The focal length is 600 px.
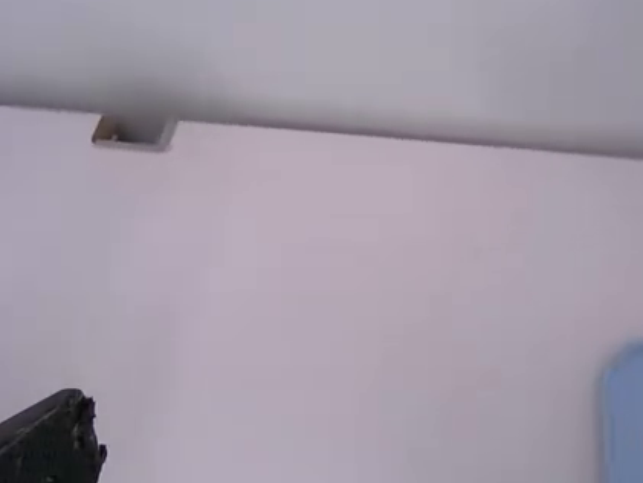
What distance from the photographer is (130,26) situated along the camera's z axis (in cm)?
43.1

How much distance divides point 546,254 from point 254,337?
0.670 ft

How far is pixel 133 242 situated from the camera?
0.45m

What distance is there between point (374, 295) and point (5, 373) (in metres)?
0.25

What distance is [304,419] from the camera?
0.38 metres

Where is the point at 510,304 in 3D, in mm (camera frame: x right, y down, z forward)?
(125, 42, 389)

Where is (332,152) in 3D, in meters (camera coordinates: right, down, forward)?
(0.009, -0.069, 0.461)

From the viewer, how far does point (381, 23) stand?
1.240ft

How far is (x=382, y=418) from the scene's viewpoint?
1.215 ft

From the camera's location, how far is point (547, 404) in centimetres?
35.9

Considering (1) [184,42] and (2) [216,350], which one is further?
(1) [184,42]

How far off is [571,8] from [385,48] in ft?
0.40

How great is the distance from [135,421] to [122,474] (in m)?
0.03

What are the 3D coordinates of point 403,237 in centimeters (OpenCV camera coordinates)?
(5.9, -0.3, 42.1)

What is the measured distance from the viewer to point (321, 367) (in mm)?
389

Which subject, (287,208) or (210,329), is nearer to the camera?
(210,329)

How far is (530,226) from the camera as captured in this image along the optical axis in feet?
1.35

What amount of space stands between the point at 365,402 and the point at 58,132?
332 mm

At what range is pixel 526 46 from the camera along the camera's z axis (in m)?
0.37

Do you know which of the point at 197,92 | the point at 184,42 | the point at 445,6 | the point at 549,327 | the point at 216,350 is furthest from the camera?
the point at 197,92

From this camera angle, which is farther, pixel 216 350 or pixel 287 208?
pixel 287 208

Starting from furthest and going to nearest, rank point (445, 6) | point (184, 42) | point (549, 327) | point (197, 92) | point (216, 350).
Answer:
point (197, 92)
point (184, 42)
point (216, 350)
point (549, 327)
point (445, 6)

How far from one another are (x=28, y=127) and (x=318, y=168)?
0.25 meters
